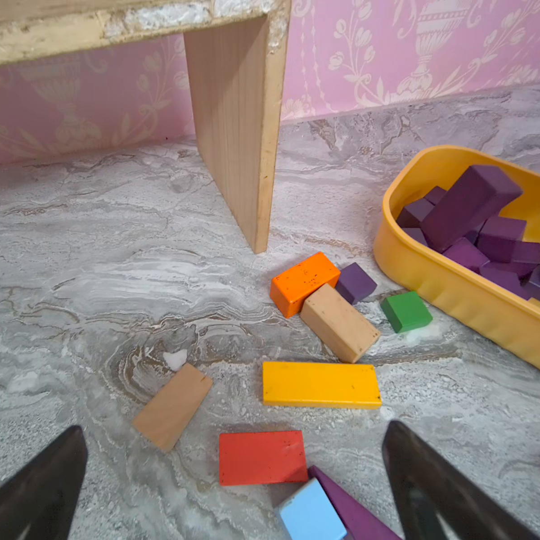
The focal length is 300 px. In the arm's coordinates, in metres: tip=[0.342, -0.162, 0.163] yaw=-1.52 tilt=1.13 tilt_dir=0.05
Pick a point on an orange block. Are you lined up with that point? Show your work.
Orange block: pixel (303, 281)
Spot straight below the gripper: (233, 479)
Error right in the picture ~ 0.063 m
Error up in the picture ~ 0.140 m
Picture right, in the arm's axes = (cos(yaw), sin(yaw)) = (cos(-1.52), sin(-1.52)) = (0.051, -0.999)
Picture up, in the arm's axes = (-sin(yaw), cos(yaw)) = (0.999, 0.051)
Move = error right * picture right + error up * picture up = 0.063 * (0.051, -0.999) + 0.140 * (0.999, 0.051) = (0.143, -0.056) m
New position = tip + move = (0.342, -0.162) + (0.143, -0.056) = (0.485, -0.218) m
Distance to move = sqrt(0.143**2 + (-0.056)**2) = 0.154 m
Lined up (within 0.02 m)? 0.154 >= 0.02, so no
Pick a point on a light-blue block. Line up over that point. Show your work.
Light-blue block: pixel (310, 516)
Spot straight below the gripper: (233, 479)
Error right in the picture ~ 0.046 m
Error up in the picture ~ -0.018 m
Picture right, in the arm's axes = (cos(yaw), sin(yaw)) = (cos(-1.52), sin(-1.52)) = (0.051, -0.999)
Picture up, in the arm's axes = (-sin(yaw), cos(yaw)) = (0.999, 0.051)
Move = error right * picture right + error up * picture up = 0.046 * (0.051, -0.999) + (-0.018) * (0.999, 0.051) = (-0.016, -0.047) m
New position = tip + move = (0.342, -0.162) + (-0.016, -0.047) = (0.326, -0.209) m
Distance to move = sqrt((-0.016)**2 + (-0.047)**2) = 0.050 m
Lined up before moving (within 0.02 m)? 0.050 >= 0.02, so no
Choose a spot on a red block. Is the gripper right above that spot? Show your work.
Red block: pixel (263, 457)
Spot straight below the gripper: (233, 479)
Error right in the picture ~ 0.021 m
Error up in the picture ~ 0.012 m
Picture right, in the arm's axes = (cos(yaw), sin(yaw)) = (cos(-1.52), sin(-1.52)) = (0.051, -0.999)
Picture up, in the arm's axes = (-sin(yaw), cos(yaw)) = (0.999, 0.051)
Move = error right * picture right + error up * picture up = 0.021 * (0.051, -0.999) + 0.012 * (0.999, 0.051) = (0.013, -0.020) m
New position = tip + move = (0.342, -0.162) + (0.013, -0.020) = (0.355, -0.182) m
Distance to move = sqrt(0.013**2 + (-0.020)**2) = 0.024 m
Lined up (within 0.02 m)? 0.024 >= 0.02, so no
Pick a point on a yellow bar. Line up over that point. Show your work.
Yellow bar: pixel (321, 384)
Spot straight below the gripper: (233, 479)
Error right in the picture ~ 0.069 m
Error up in the picture ~ 0.059 m
Picture right, in the arm's axes = (cos(yaw), sin(yaw)) = (cos(-1.52), sin(-1.52)) = (0.051, -0.999)
Picture up, in the arm's axes = (-sin(yaw), cos(yaw)) = (0.999, 0.051)
Move = error right * picture right + error up * picture up = 0.069 * (0.051, -0.999) + 0.059 * (0.999, 0.051) = (0.062, -0.066) m
New position = tip + move = (0.342, -0.162) + (0.062, -0.066) = (0.404, -0.228) m
Distance to move = sqrt(0.062**2 + (-0.066)**2) = 0.091 m
Lined up before moving (within 0.02 m)? 0.091 >= 0.02, so no
